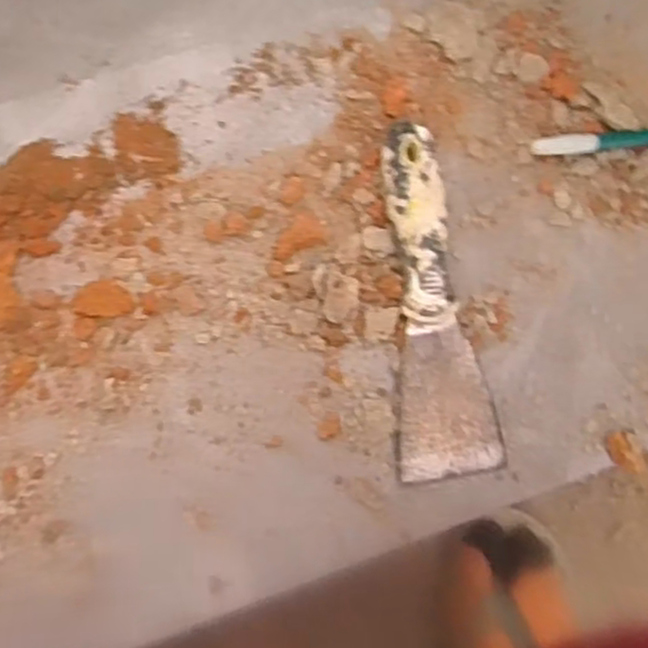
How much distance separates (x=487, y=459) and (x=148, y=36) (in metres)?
0.307

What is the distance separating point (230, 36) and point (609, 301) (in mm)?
267

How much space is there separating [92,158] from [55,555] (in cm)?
21.3

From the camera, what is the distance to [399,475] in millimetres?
410

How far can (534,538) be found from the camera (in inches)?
22.91

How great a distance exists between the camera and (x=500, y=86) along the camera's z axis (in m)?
0.419

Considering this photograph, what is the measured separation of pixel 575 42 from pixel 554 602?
40.3cm

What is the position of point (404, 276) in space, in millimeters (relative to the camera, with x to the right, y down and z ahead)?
(45, -28, 402)

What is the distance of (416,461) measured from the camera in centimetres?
40.9

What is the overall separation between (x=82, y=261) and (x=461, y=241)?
8.39 inches

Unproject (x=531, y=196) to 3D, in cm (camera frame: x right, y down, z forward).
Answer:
(12.1, -7.6, 42.1)

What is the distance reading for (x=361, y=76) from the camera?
41.3cm

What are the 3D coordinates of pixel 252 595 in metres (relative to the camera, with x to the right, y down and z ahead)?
(-0.037, 0.140, 0.403)

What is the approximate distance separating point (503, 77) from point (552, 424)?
0.200 meters

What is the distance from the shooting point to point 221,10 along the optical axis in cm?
41.4

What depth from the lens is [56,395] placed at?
0.398 meters

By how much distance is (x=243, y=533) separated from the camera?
15.98 inches

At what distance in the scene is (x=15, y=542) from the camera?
0.394 metres
